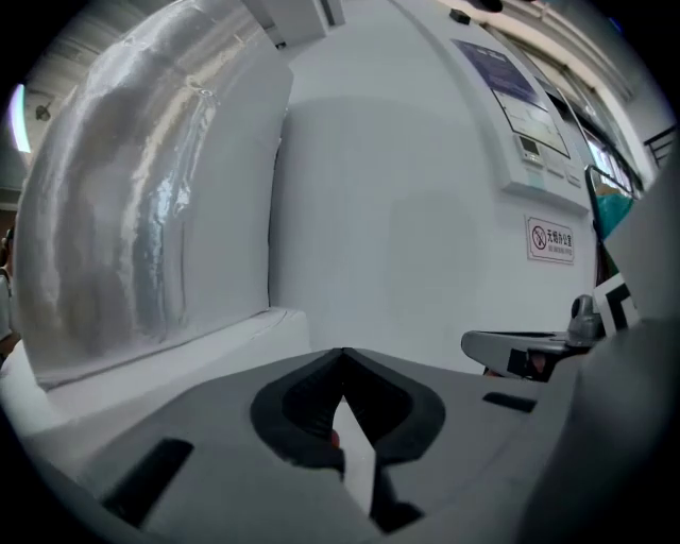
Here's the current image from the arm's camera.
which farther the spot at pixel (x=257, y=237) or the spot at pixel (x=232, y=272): The spot at pixel (x=257, y=237).
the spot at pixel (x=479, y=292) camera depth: 297 mm.
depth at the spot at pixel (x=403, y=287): 330 mm.
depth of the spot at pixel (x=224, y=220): 199 mm.
